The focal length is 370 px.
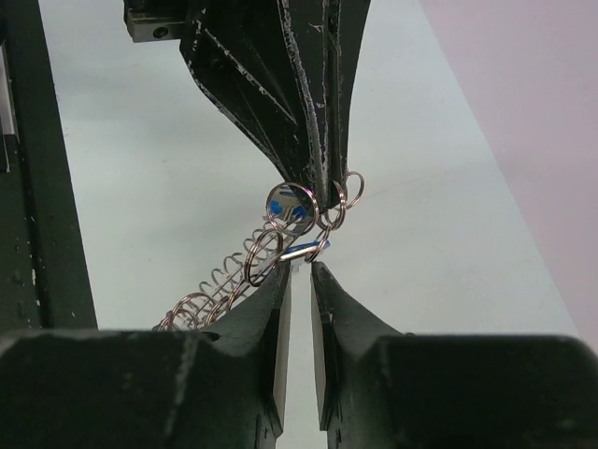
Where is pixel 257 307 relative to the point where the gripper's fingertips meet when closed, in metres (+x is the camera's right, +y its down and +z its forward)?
(-0.011, 0.004, -0.054)

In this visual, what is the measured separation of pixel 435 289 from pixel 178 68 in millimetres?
461

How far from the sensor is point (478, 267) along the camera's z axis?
1.876ft

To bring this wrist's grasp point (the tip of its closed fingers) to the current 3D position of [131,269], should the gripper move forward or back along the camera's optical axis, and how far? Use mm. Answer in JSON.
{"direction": "forward", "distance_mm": 220}

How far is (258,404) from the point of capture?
2.69 inches

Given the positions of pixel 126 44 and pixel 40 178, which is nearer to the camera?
pixel 40 178

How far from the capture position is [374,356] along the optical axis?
0.140 feet

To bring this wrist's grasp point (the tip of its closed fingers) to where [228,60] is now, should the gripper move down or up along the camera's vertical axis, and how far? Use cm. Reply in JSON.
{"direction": "up", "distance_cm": 7.9}

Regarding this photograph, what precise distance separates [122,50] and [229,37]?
40.0 centimetres

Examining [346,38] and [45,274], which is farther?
[45,274]

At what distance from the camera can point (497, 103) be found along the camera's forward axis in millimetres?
663

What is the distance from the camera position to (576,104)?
0.557 m

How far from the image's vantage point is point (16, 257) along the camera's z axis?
0.331m

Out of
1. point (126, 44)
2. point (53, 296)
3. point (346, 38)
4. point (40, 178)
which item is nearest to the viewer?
point (346, 38)

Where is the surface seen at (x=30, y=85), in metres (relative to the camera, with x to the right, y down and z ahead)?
(-0.296, -0.154, 0.392)

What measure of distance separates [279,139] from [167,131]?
33.6 cm

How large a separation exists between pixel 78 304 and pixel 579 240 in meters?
0.707

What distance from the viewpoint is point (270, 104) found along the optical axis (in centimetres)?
14.1

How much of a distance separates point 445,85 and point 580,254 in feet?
1.252

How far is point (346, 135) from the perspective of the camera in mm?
140

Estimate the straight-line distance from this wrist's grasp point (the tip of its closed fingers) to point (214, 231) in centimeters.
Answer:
28.7

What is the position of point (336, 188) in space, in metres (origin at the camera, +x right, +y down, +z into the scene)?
(0.014, -0.015, 0.147)

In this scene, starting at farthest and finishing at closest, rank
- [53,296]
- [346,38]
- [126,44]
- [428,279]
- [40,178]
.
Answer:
[428,279]
[126,44]
[40,178]
[53,296]
[346,38]

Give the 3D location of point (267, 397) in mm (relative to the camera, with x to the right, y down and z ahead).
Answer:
(-8, 39, 84)

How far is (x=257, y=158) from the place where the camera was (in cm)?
47.4

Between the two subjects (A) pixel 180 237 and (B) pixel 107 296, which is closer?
(B) pixel 107 296

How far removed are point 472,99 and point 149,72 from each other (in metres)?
0.581
